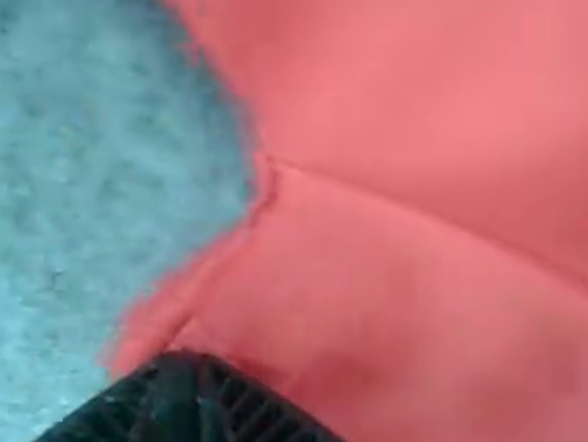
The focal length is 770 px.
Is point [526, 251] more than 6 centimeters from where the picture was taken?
yes

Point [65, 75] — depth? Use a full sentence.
Point [65, 75] sits 11 centimeters from the camera.

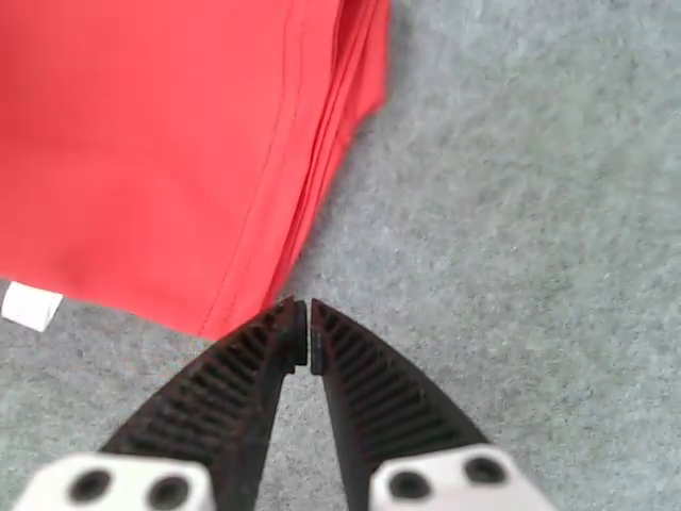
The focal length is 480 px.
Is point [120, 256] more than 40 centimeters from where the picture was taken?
no

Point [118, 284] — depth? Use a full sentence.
Point [118, 284] sits 20 centimeters from the camera.

